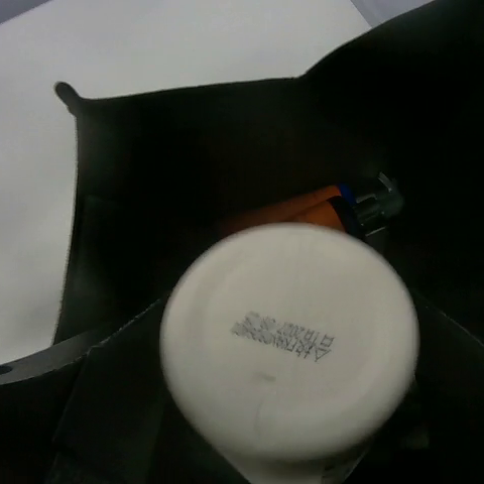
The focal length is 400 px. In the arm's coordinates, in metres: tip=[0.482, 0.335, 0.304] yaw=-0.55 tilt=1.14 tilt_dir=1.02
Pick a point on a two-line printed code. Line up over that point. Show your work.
Two-line printed code: pixel (287, 340)
Going straight down, the gripper lands at: (295, 336)
Offset right in the picture: about -0.001 m
Offset up in the picture: about -0.018 m
Picture right, in the arm's axes = (cos(yaw), sin(yaw)) = (cos(-0.55), sin(-0.55)) = (0.853, -0.523)
Picture up, in the arm's axes = (-sin(yaw), cos(yaw)) = (0.523, 0.853)
Move = offset right * picture right + offset up * picture up = -0.001 * (0.853, -0.523) + (-0.018) * (0.523, 0.853) = (-0.010, -0.015) m
Target = tip + move = (0.482, 0.335) + (-0.010, -0.015) = (0.472, 0.320) m
Distance to move = sqrt((-0.010)^2 + (-0.015)^2) = 0.018 m
Lined up to begin with (within 0.02 m)? 0.018 < 0.02, so yes
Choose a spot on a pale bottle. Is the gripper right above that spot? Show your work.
Pale bottle: pixel (303, 394)
Going straight down, the gripper lands at: (295, 336)
Offset right in the picture: about 0.004 m
Offset up in the picture: about -0.031 m
Picture right, in the arm's axes = (cos(yaw), sin(yaw)) = (cos(-0.55), sin(-0.55)) = (0.853, -0.523)
Picture up, in the arm's axes = (-sin(yaw), cos(yaw)) = (0.523, 0.853)
Move = offset right * picture right + offset up * picture up = 0.004 * (0.853, -0.523) + (-0.031) * (0.523, 0.853) = (-0.013, -0.029) m
Target = tip + move = (0.482, 0.335) + (-0.013, -0.029) = (0.469, 0.306) m
Distance to move = sqrt((-0.013)^2 + (-0.029)^2) = 0.032 m
Lined up (within 0.02 m)? 0.032 >= 0.02, so no
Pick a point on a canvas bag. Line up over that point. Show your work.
Canvas bag: pixel (474, 151)
Going straight down, the gripper lands at: (295, 336)
Offset right in the picture: about 0.092 m
Offset up in the picture: about 0.079 m
Picture right, in the arm's axes = (cos(yaw), sin(yaw)) = (cos(-0.55), sin(-0.55)) = (0.853, -0.523)
Picture up, in the arm's axes = (-sin(yaw), cos(yaw)) = (0.523, 0.853)
Move = offset right * picture right + offset up * picture up = 0.092 * (0.853, -0.523) + 0.079 * (0.523, 0.853) = (0.120, 0.019) m
Target = tip + move = (0.482, 0.335) + (0.120, 0.019) = (0.602, 0.354) m
Distance to move = sqrt(0.120^2 + 0.019^2) = 0.121 m
Lined up to begin with (within 0.02 m)? 0.121 >= 0.02, so no
